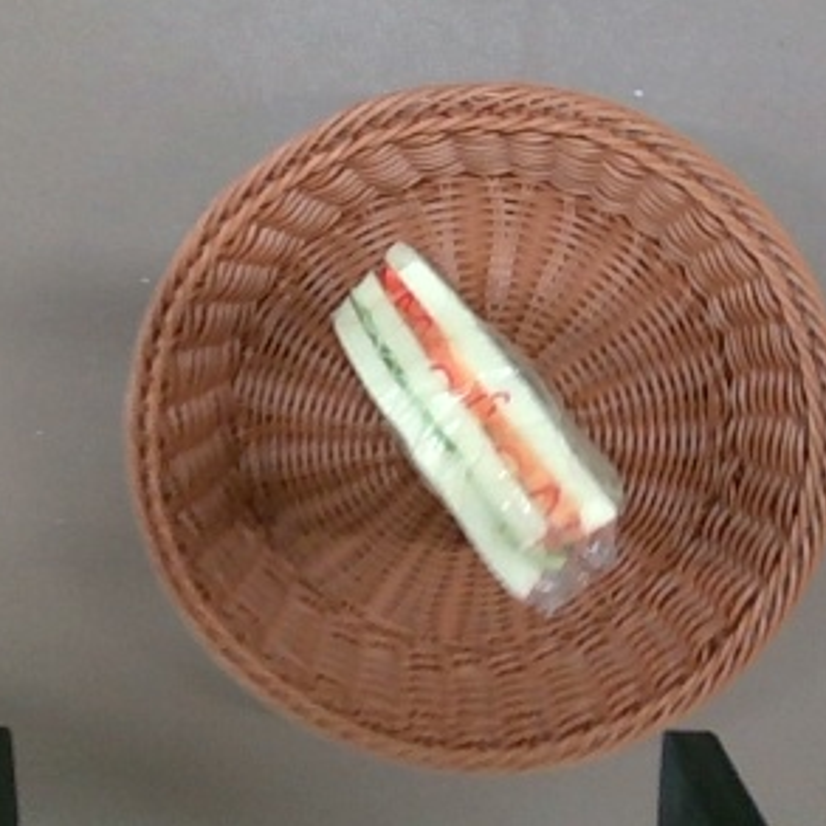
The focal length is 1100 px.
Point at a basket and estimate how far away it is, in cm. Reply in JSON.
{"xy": [759, 269], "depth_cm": 42.5}
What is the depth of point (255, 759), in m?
0.542
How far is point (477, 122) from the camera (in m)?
0.407
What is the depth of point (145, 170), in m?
0.472
